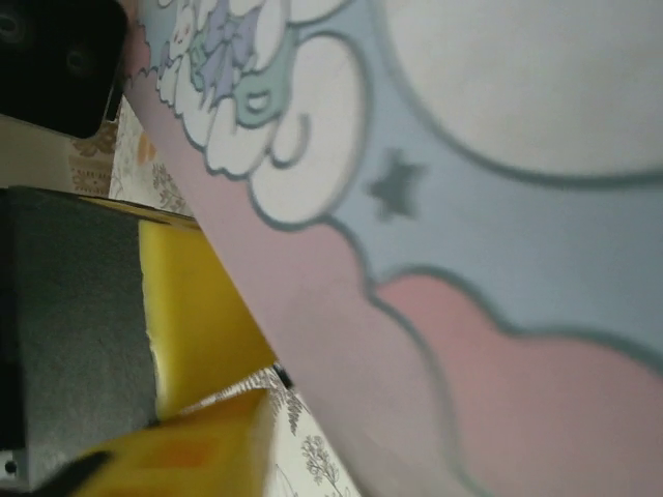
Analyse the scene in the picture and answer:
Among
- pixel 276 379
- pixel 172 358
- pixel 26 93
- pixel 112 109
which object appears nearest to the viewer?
pixel 172 358

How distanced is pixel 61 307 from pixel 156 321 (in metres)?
0.021

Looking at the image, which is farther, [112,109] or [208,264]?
[112,109]

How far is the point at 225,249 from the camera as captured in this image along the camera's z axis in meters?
0.074

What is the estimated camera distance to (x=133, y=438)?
0.067 meters

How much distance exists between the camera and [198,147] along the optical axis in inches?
3.22

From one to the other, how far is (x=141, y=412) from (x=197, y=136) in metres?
0.053

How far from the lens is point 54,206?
0.075 metres

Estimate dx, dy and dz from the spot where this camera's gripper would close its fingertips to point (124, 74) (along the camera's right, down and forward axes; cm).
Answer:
(-6.4, -8.7, 2.6)

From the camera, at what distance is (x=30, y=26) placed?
0.098m

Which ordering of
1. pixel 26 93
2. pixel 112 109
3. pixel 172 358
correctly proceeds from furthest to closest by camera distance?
pixel 112 109
pixel 26 93
pixel 172 358

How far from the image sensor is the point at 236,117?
73 millimetres

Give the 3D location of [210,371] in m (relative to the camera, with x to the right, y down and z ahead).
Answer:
(-0.022, 0.022, 0.071)

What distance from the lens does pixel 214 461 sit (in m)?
0.061

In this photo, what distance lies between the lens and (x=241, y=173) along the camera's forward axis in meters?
0.070

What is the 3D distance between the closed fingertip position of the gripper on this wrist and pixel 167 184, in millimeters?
303

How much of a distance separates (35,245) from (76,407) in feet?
0.102

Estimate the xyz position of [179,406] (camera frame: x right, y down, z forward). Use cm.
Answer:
(-2.7, 2.7, 6.9)

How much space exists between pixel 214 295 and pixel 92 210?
0.089 ft

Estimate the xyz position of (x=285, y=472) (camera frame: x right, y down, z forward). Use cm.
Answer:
(-2.2, 10.1, 18.1)

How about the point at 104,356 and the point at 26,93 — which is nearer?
the point at 104,356

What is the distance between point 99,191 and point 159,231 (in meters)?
0.638

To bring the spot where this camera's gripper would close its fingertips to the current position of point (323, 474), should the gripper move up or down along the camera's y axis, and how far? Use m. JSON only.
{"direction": "down", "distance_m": 0.055}

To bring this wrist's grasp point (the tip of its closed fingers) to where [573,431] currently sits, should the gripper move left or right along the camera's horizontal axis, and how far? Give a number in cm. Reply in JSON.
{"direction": "right", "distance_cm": 2.1}

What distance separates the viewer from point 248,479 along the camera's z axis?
2.57 inches

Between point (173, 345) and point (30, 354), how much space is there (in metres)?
0.032
